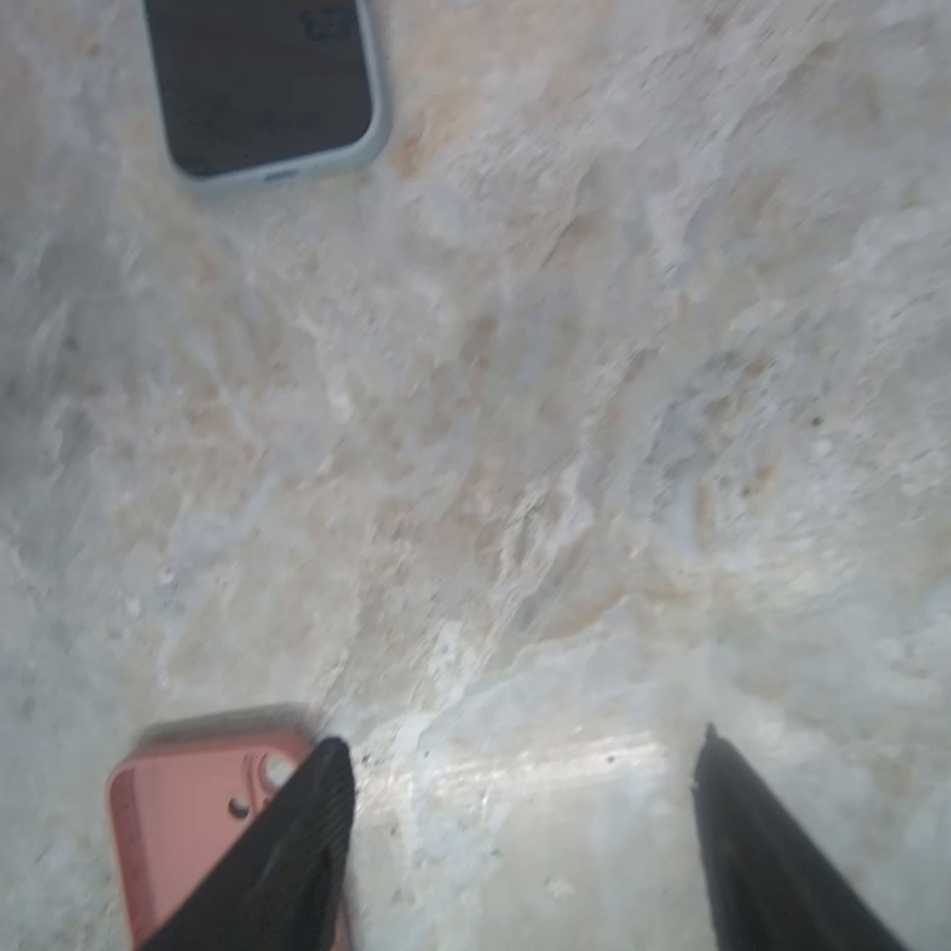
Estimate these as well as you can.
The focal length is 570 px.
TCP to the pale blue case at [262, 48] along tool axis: 15.7 centimeters
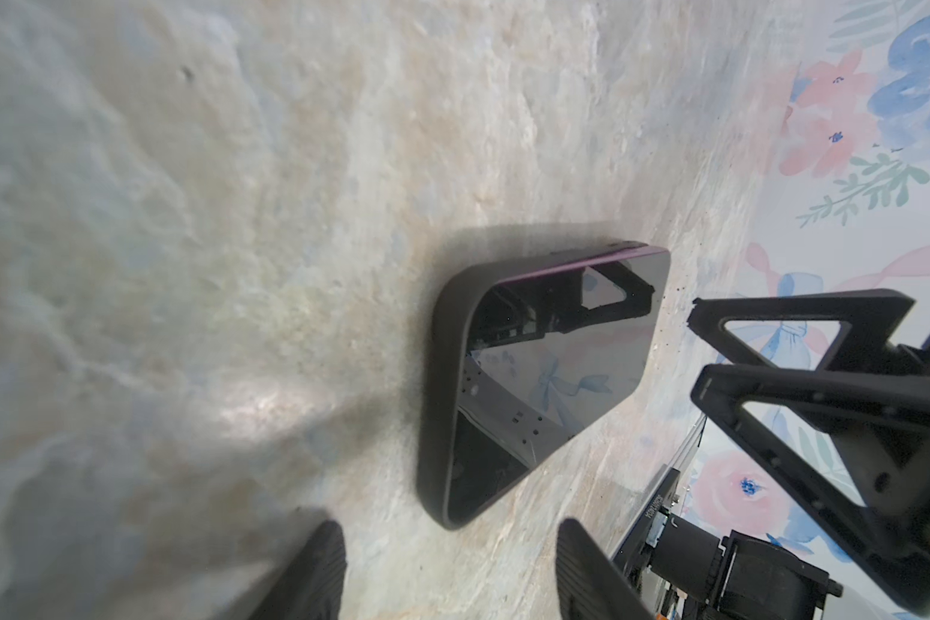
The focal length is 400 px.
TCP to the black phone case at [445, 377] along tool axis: 2.4 centimeters
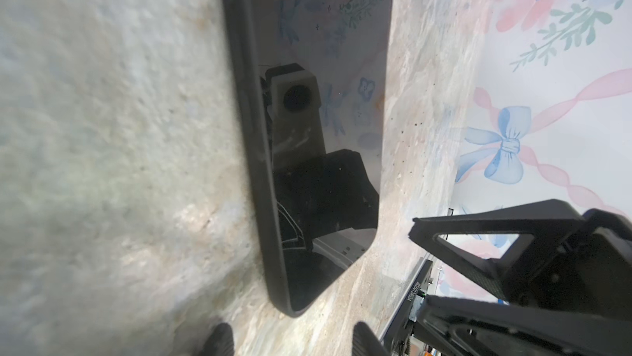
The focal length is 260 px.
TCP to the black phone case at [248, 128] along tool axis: 2.0 centimeters
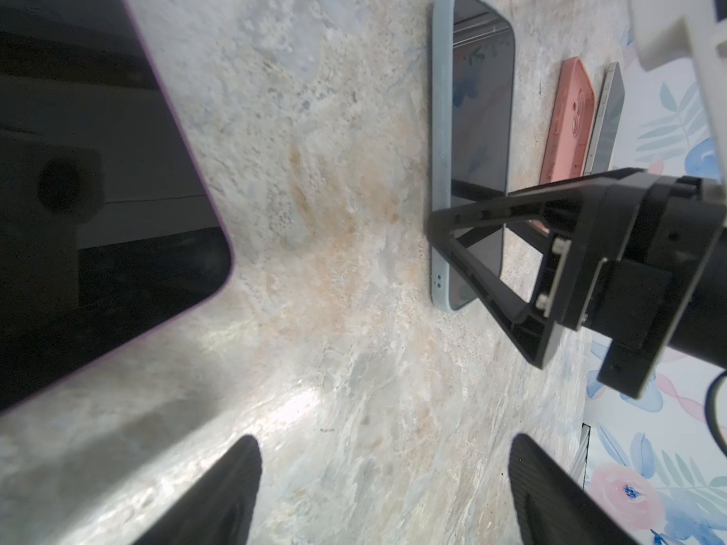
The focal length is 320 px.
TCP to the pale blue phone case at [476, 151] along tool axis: 12.3 centimeters
